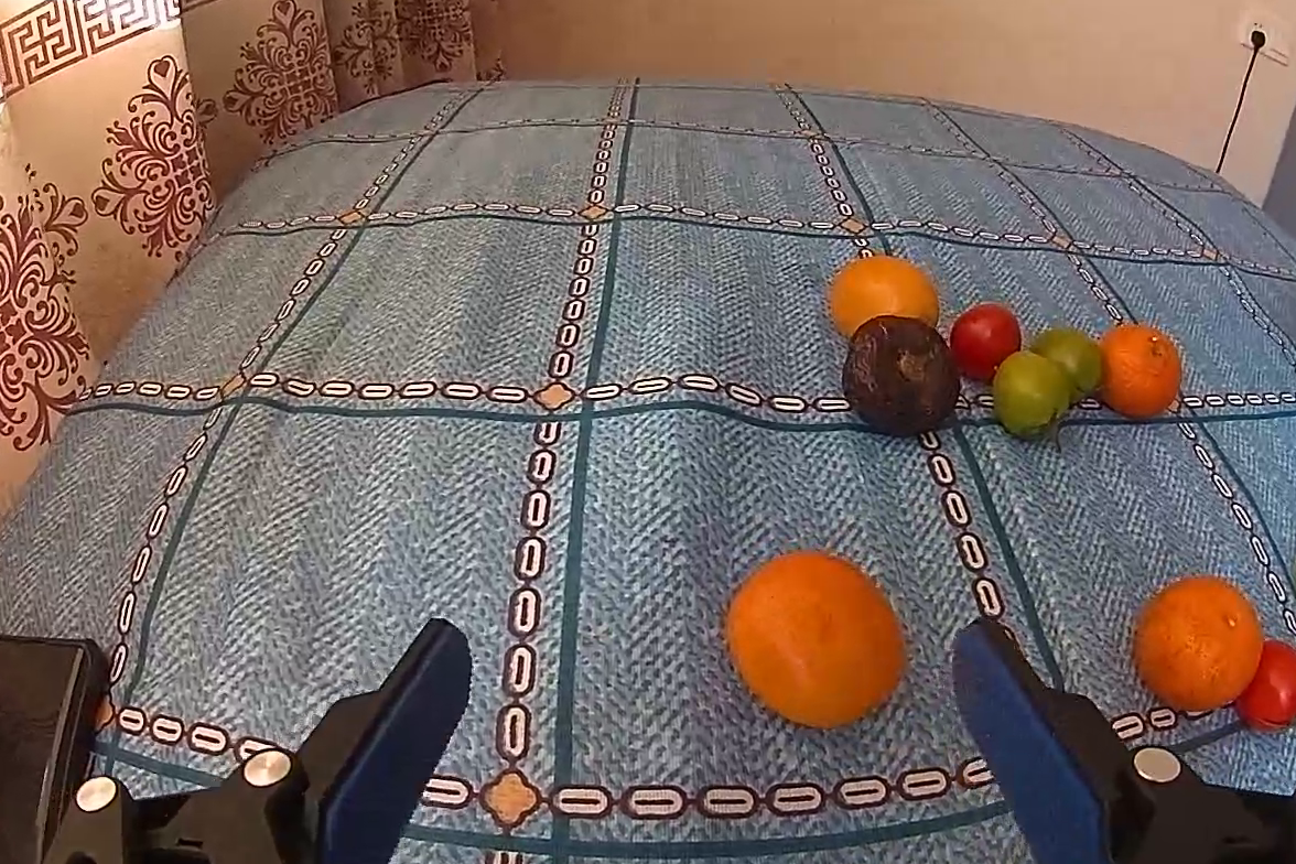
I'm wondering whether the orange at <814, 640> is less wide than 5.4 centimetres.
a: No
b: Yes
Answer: b
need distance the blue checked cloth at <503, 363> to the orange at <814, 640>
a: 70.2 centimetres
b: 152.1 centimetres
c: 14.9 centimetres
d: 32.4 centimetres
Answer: c
